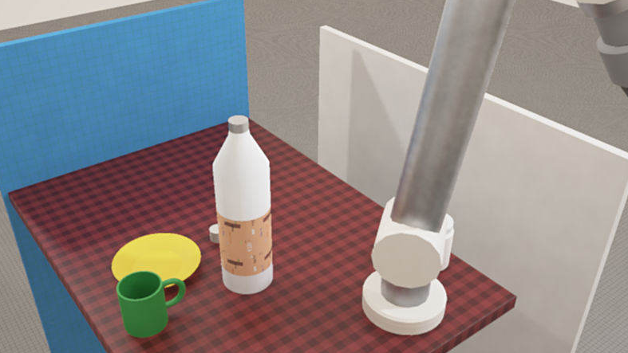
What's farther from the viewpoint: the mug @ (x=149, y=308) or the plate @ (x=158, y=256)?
The plate.
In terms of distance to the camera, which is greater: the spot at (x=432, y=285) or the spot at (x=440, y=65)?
The spot at (x=432, y=285).
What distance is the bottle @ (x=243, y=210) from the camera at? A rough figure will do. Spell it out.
Ninety-nine centimetres.
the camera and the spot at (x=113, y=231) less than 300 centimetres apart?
Yes.
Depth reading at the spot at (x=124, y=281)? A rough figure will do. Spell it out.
Ninety-nine centimetres.
